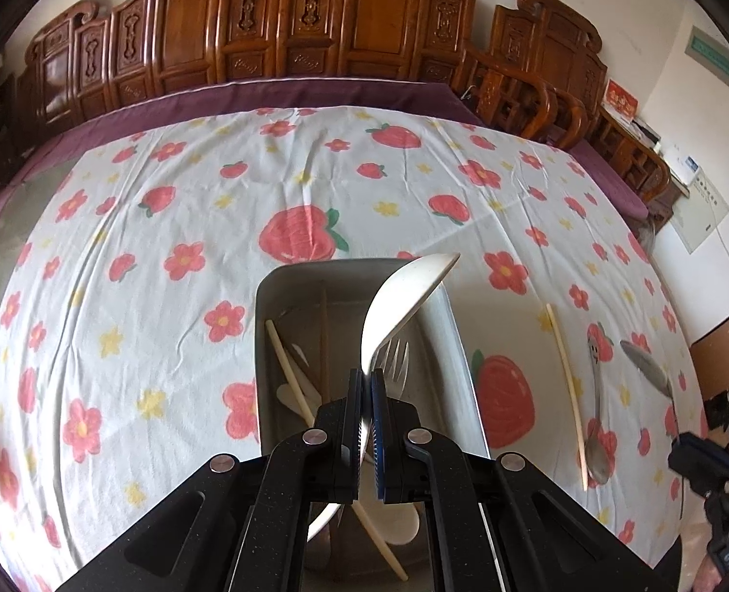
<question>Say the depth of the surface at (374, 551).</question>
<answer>Around 0.140 metres.</answer>
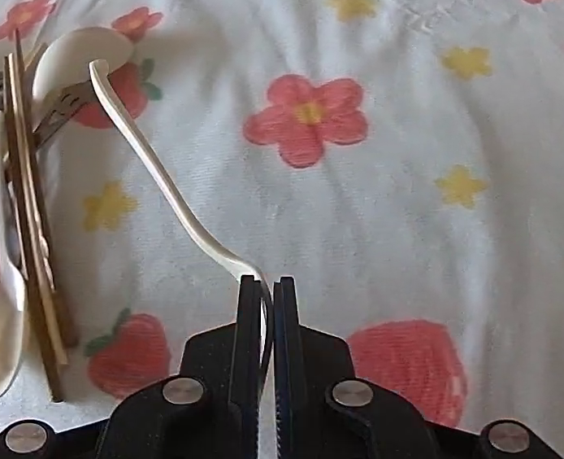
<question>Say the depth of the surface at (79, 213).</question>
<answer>Around 0.212 metres.</answer>
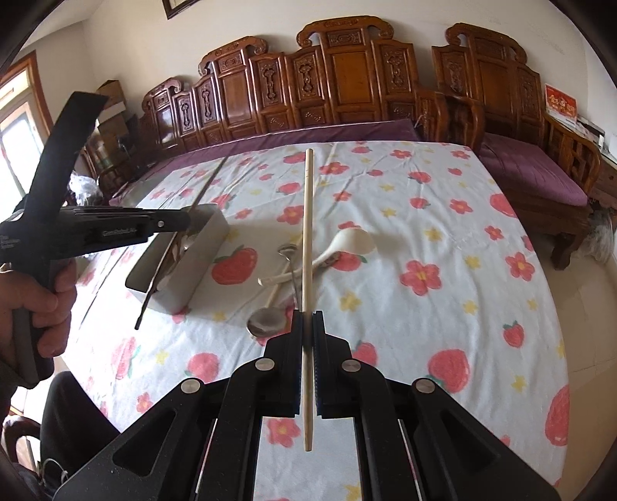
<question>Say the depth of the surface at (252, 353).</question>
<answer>Around 0.252 metres.</answer>
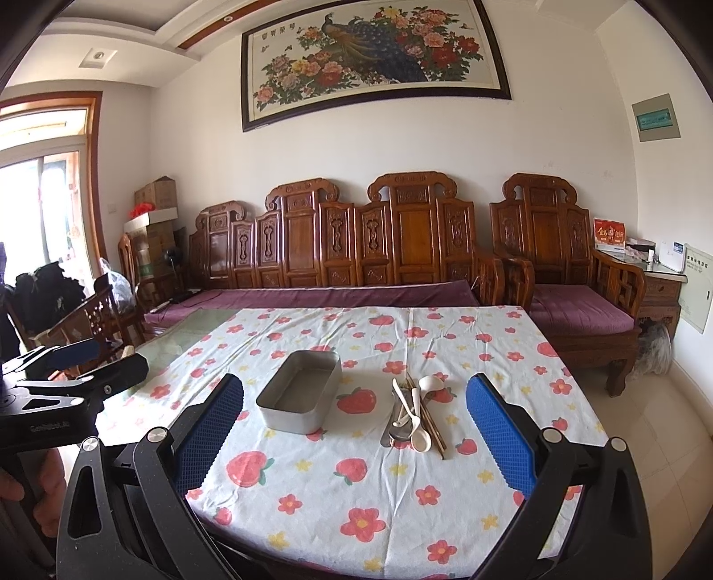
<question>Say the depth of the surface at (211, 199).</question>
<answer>Around 1.818 metres.</answer>
